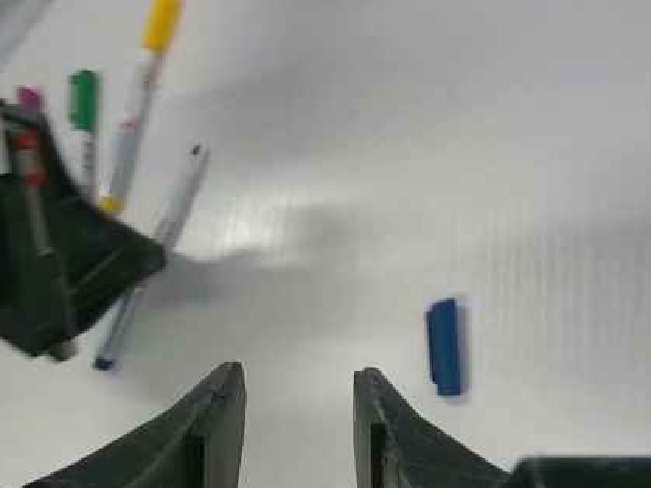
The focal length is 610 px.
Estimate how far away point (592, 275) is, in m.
0.254
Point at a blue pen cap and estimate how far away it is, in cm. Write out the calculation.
Pixel: (443, 316)
Endpoints: (441, 301), (447, 395)
Size in pixels = sqrt((447 - 441)^2 + (395 - 301)^2) = 94 px
True size: about 4.1 cm
Distance = focal length * true size / size in pixels = 610 * 4.1 / 94 = 26.6 cm
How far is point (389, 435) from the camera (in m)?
0.102
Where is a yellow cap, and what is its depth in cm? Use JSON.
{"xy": [163, 14], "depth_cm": 36.5}
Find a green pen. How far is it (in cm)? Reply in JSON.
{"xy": [84, 83], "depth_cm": 37.7}
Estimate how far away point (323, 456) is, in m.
0.283
